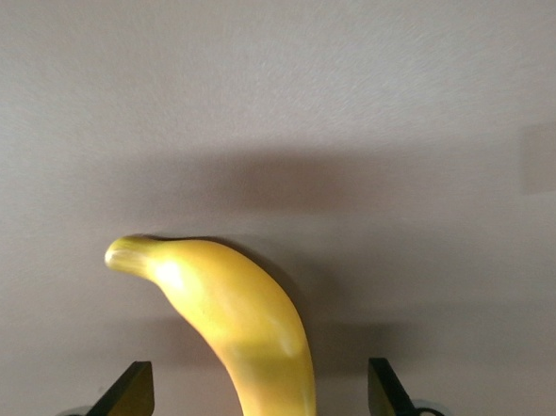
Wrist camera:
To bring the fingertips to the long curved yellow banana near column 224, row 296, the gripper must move 1.4 cm left, 3.7 cm up and 1.3 cm back.
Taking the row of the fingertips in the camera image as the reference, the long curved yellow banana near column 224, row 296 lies above it.
